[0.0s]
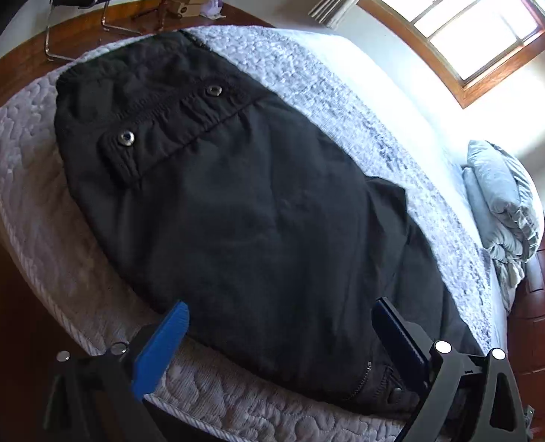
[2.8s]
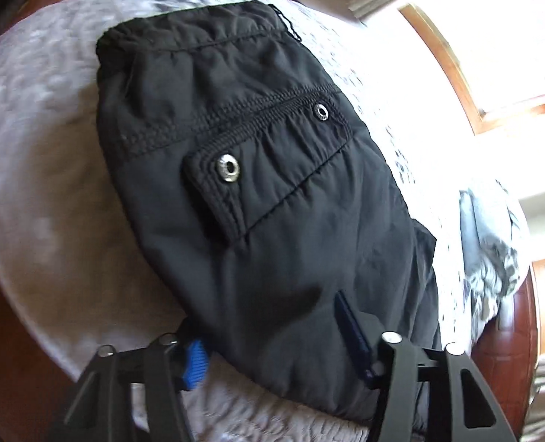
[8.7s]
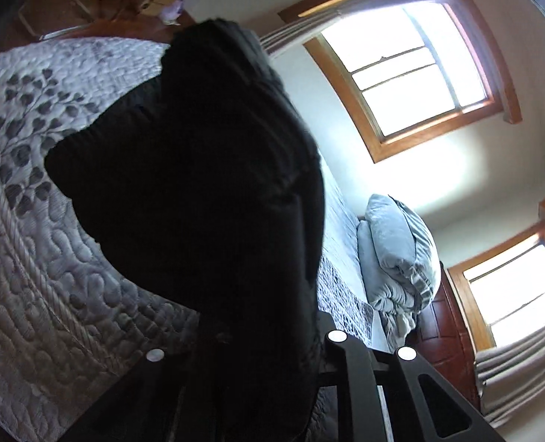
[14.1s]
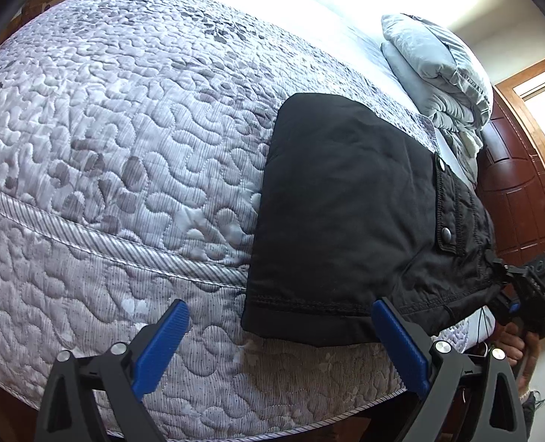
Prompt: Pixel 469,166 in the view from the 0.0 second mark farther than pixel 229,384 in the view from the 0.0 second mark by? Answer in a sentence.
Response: Measured from the camera, pixel 469,166 in the view from the 0.0 second mark sits behind pixel 229,384 in the view from the 0.0 second mark by 902 mm.

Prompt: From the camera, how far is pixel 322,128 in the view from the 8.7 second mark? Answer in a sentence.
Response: Seen from the camera, pixel 322,128 in the view from the 8.7 second mark lies at a depth of 1812 mm.

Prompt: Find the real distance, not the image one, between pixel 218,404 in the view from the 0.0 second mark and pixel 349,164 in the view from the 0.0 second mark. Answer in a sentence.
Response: Measured point to point, pixel 218,404 in the view from the 0.0 second mark and pixel 349,164 in the view from the 0.0 second mark are 233 mm apart.

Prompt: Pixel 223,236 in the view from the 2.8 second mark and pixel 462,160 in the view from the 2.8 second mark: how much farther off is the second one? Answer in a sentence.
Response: The front-to-back separation from pixel 223,236 in the view from the 2.8 second mark back to pixel 462,160 in the view from the 2.8 second mark is 1384 mm.

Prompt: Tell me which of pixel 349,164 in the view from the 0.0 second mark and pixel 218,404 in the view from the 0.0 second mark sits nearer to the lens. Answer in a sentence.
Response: Out of pixel 349,164 in the view from the 0.0 second mark and pixel 218,404 in the view from the 0.0 second mark, closest to the camera is pixel 218,404 in the view from the 0.0 second mark.

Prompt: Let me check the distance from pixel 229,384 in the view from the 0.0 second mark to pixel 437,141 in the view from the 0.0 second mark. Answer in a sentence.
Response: As the crow flies, pixel 229,384 in the view from the 0.0 second mark to pixel 437,141 in the view from the 0.0 second mark is 1436 mm.

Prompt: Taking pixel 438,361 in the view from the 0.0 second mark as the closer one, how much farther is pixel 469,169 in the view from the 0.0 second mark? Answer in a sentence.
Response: The range offset of pixel 469,169 in the view from the 0.0 second mark beyond pixel 438,361 in the view from the 0.0 second mark is 948 mm.

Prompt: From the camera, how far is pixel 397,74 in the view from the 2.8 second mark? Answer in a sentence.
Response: Pixel 397,74 in the view from the 2.8 second mark appears at a camera distance of 798 mm.

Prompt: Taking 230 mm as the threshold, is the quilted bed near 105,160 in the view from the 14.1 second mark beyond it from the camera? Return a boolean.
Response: False

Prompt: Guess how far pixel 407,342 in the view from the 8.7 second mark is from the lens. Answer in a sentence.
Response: Pixel 407,342 in the view from the 8.7 second mark has a depth from the camera of 1238 mm.

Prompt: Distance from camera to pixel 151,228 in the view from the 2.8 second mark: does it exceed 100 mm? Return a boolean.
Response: False

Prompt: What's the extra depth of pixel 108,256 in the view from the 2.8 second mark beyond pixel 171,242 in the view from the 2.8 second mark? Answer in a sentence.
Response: The distance from the camera to pixel 108,256 in the view from the 2.8 second mark exceeds that to pixel 171,242 in the view from the 2.8 second mark by 26 mm.

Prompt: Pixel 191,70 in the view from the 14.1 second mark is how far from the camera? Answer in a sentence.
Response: Seen from the camera, pixel 191,70 in the view from the 14.1 second mark lies at a depth of 195 mm.

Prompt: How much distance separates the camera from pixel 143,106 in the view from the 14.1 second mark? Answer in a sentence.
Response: The range from the camera to pixel 143,106 in the view from the 14.1 second mark is 153 mm.

